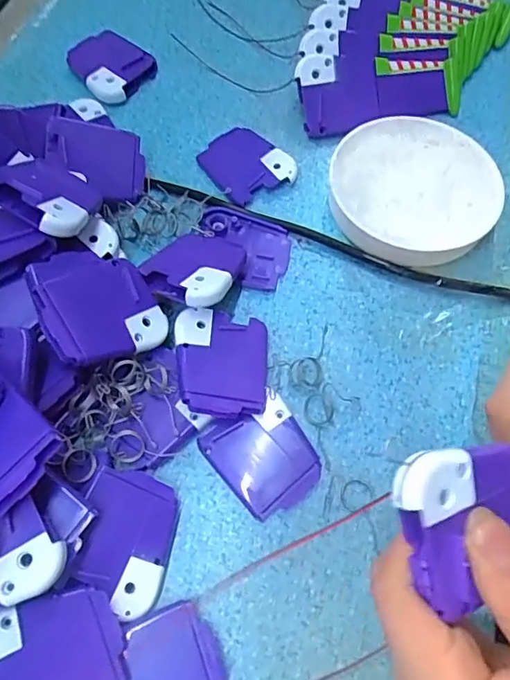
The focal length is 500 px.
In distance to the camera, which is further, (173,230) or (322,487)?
(173,230)

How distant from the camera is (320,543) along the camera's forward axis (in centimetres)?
25.7

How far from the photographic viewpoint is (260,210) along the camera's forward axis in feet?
1.11

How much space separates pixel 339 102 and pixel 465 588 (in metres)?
0.31

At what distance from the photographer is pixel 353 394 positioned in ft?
0.95

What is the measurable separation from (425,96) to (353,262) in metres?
0.15

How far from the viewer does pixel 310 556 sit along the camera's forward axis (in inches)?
10.06

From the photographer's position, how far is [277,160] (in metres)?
0.34

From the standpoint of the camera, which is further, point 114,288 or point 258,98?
point 258,98

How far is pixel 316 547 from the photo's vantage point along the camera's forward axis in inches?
10.12

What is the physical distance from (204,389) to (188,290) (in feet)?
0.18

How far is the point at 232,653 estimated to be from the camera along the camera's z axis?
0.783ft

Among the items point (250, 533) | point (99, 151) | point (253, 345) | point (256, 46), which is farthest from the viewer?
point (256, 46)

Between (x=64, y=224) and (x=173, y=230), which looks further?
(x=173, y=230)

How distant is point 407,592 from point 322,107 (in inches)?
11.95

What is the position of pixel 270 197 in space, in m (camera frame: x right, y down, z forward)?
(0.011, -0.098, 0.345)

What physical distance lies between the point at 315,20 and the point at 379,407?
0.916 feet

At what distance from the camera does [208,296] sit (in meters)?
0.27

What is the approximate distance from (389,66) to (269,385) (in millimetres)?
242

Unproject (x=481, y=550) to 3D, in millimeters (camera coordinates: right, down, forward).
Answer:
(73, 68, 163)

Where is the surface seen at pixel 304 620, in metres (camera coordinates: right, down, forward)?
(0.024, 0.136, 0.244)

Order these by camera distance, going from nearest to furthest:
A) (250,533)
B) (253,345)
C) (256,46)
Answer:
1. (250,533)
2. (253,345)
3. (256,46)

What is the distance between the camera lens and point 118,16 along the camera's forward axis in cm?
41.1
